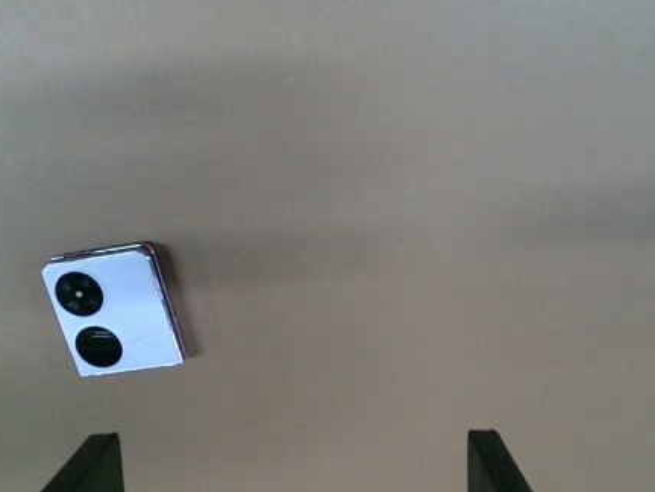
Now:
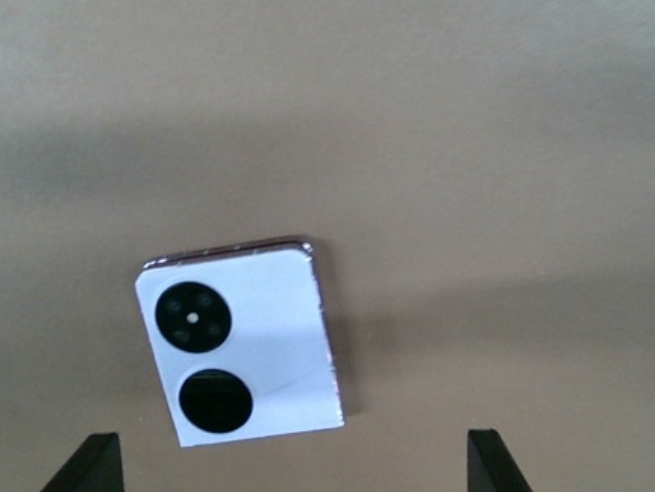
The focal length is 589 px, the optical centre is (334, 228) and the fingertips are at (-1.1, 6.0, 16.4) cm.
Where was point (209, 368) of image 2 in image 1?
[92, 326]
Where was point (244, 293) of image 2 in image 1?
[109, 280]
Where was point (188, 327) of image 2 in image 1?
[77, 300]
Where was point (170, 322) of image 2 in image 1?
[65, 297]
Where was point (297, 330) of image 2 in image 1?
[144, 302]
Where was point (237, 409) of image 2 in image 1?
[113, 351]
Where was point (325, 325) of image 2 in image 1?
[163, 299]
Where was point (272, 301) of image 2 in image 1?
[126, 284]
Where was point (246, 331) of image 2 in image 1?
[112, 303]
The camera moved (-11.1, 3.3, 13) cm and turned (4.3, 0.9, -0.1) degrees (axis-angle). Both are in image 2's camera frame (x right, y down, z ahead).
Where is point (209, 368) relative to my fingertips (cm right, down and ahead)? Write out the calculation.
Match in image 1: (92, 326)
Lens distortion: small
With the camera's turn undone = (92, 326) rotated by (-4.3, -0.9, 0.1) degrees = (77, 372)
Parallax in x = 77 - 209 = -132 px
Pixels from centre = 77 - 334 = -257 px
Depth = (focal length × move right - pixels from centre × move ahead) / parallax = (589 × (-11.1) - (-257) × 13) / (-132) = (-6537.9 - (-3341)) / (-132) = -3196.9 / (-132) = 24.2 cm
Right of the camera = (x - centre x) × depth / focal length = (209 - 334) × 24.2 / 589 = -5.1 cm
Down from the camera = (y - centre y) × depth / focal length = (368 - 228) × 24.2 / 589 = 5.8 cm
From the fingertips = (right, down, depth) - fingertips = (-5.1, 5.8, 24.2) - (-1.1, 6.0, 16.4) = (-4.0, -0.2, 7.8) cm
Is that point where the fingertips would close? no
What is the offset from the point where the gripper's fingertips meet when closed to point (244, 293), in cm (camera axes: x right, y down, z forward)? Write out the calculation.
Match in image 1: (109, 280)
Lens distortion: small
With the camera's turn undone = (109, 280) rotated by (-4.3, -0.9, 0.1) degrees = (96, 325)
Parallax in x = 96 - 244 = -148 px
Pixels from centre = 96 - 334 = -238 px
Depth = (focal length × move right - pixels from centre × move ahead) / parallax = (589 × (-11.1) - (-238) × 13) / (-148) = (-6537.9 - (-3094)) / (-148) = -3443.9 / (-148) = 23.3 cm
Right of the camera = (x - centre x) × depth / focal length = (244 - 334) × 23.3 / 589 = -3.6 cm
Down from the camera = (y - centre y) × depth / focal length = (293 - 228) × 23.3 / 589 = 2.6 cm
From the fingertips = (right, down, depth) - fingertips = (-3.6, 2.6, 23.3) - (-1.1, 6.0, 16.4) = (-2.5, -3.4, 6.9) cm
Is that point where the fingertips would close? no
